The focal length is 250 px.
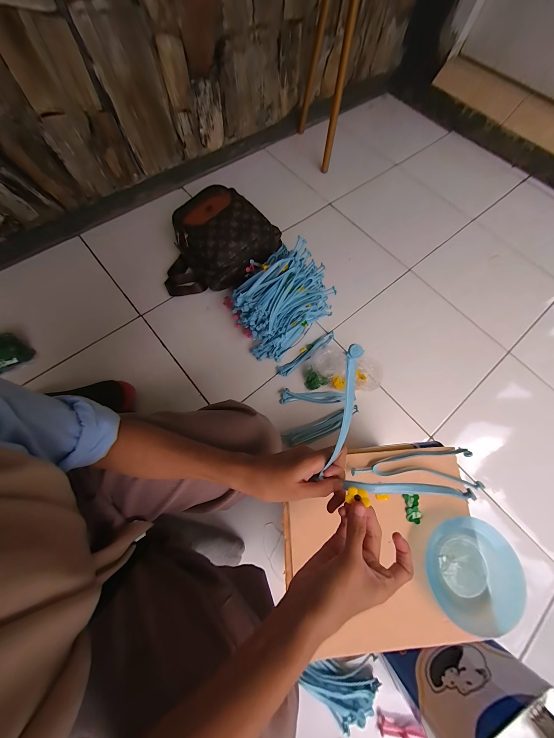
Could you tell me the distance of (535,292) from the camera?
82.4 centimetres

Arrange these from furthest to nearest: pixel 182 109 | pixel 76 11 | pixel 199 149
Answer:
pixel 199 149
pixel 182 109
pixel 76 11

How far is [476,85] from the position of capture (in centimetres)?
97.9

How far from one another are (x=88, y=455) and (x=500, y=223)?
4.569 feet

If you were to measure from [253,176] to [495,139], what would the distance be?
100.6 centimetres

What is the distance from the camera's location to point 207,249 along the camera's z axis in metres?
0.660

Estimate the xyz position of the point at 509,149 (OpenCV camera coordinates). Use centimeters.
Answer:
(94.7, -89.4, 100.4)

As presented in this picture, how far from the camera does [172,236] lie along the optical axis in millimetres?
916

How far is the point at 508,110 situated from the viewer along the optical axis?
0.955 meters

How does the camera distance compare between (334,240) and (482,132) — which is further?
(482,132)

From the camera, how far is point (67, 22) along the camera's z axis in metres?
0.512

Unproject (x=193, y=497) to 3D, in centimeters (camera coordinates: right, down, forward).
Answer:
(-11.7, 18.1, 34.7)

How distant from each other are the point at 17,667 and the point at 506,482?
3.382 feet

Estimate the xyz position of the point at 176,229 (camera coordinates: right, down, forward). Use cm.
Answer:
(-28.5, -39.9, 70.3)

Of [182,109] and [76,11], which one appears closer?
[76,11]

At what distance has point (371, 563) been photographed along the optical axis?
0.246 meters

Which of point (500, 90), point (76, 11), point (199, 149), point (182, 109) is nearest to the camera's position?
point (76, 11)

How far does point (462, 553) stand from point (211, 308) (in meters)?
0.752

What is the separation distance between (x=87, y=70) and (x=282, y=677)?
3.765ft

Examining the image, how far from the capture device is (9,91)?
1.724ft

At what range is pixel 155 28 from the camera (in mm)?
590

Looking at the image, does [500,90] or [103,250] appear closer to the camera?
[103,250]

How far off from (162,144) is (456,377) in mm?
1191
